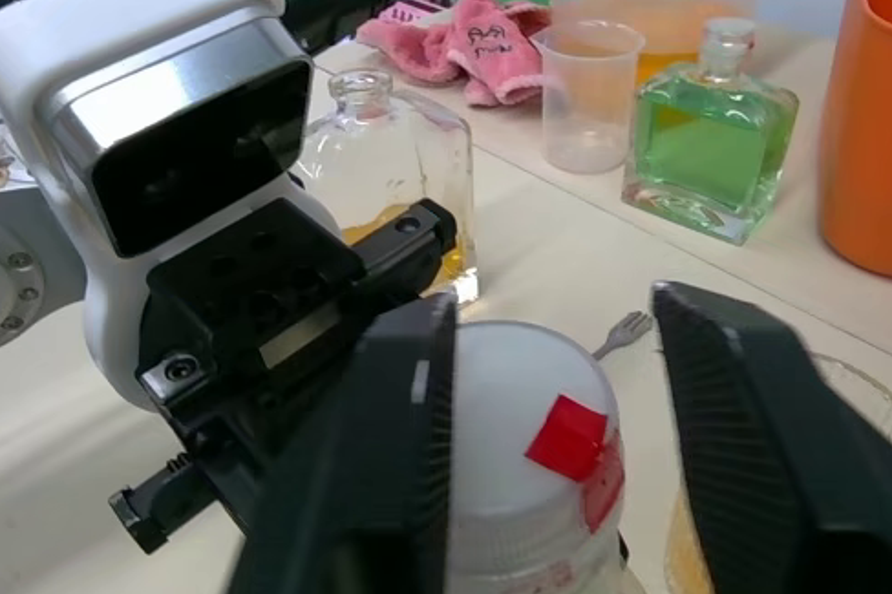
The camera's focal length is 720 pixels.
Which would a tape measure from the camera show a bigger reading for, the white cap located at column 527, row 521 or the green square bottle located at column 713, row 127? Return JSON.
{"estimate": "the green square bottle"}
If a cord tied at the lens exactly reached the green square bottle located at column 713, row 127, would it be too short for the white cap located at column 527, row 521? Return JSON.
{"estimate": "no"}
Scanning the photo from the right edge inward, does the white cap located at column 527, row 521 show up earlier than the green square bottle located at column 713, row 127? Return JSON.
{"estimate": "no"}
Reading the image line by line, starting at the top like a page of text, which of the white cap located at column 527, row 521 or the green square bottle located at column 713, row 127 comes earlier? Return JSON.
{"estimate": "the green square bottle"}
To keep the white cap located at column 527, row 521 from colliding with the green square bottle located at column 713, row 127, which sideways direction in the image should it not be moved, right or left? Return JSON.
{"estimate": "right"}
